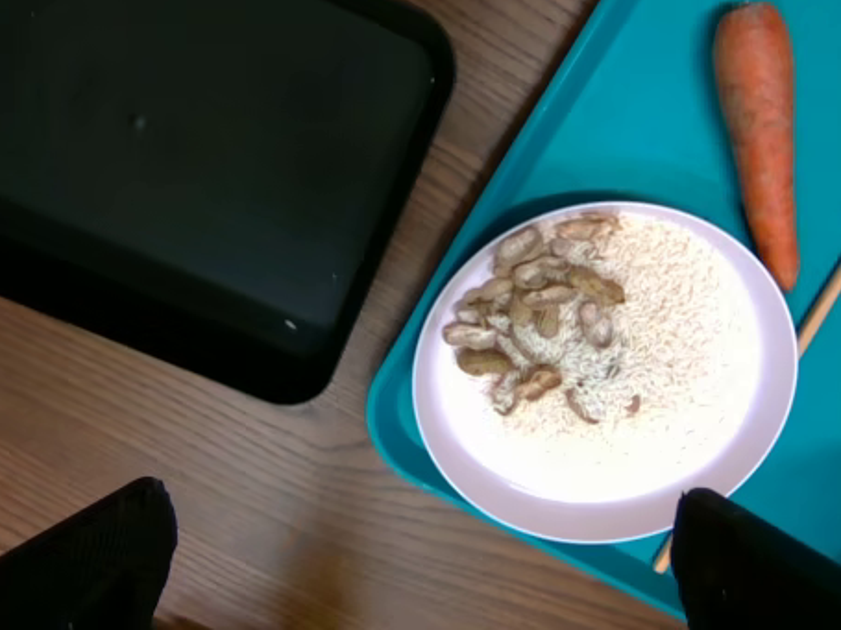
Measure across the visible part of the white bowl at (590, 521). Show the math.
True size ≈ 18.4 cm
Edge pixels: (438, 466), (770, 275)
Apparent size = √((770 - 438)² + (466 - 275)²) = 383 px
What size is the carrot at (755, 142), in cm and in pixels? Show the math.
True size ≈ 11.1 cm
Edge pixels: (750, 4), (761, 259)
Apparent size = √((761 - 750)² + (259 - 4)²) = 255 px
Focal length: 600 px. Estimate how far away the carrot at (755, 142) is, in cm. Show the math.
Depth = focal length × true size / apparent size = 600 × 11.1 / 255 = 26.1 cm
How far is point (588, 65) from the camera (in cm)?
26.2
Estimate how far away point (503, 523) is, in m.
0.321
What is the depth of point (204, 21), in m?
0.268
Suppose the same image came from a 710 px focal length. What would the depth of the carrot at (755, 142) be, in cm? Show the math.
Depth = focal length × true size / apparent size = 710 × 11.1 / 255 = 30.9 cm
